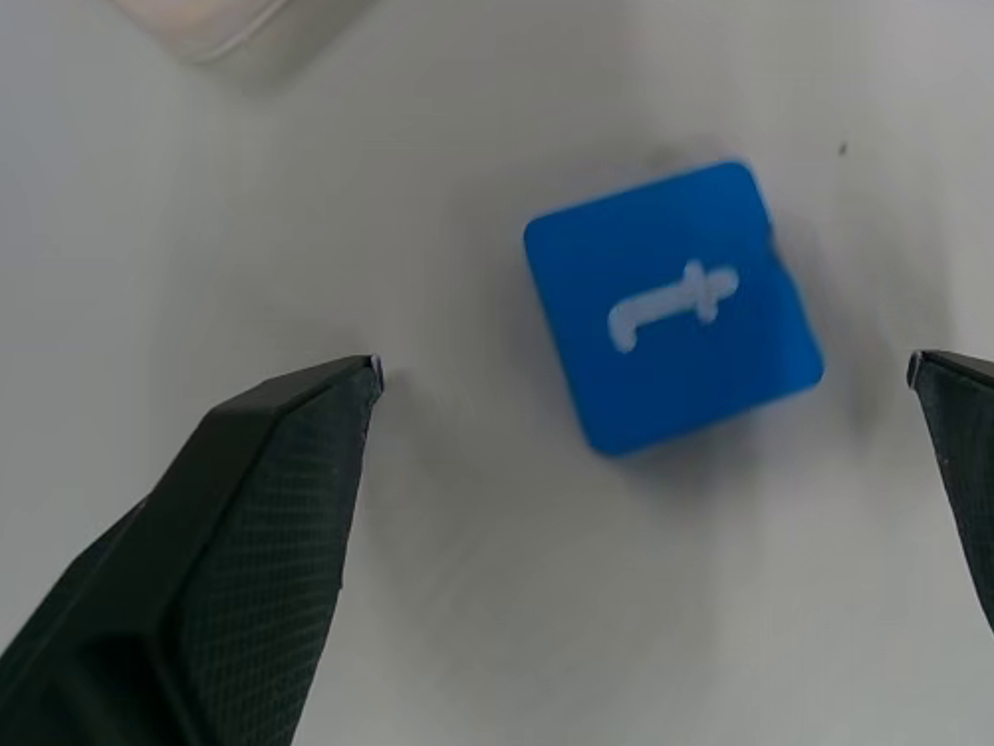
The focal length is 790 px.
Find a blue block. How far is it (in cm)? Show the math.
Pixel: (673, 308)
Endpoints: (634, 188), (712, 422)
Apparent size = sqrt((712 - 634)^2 + (422 - 188)^2) = 247 px
True size: about 3.1 cm
Depth = focal length * true size / apparent size = 790 * 3.1 / 247 = 9.9 cm
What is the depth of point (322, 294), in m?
0.109
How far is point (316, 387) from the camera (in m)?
0.083
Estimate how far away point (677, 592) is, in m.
0.105
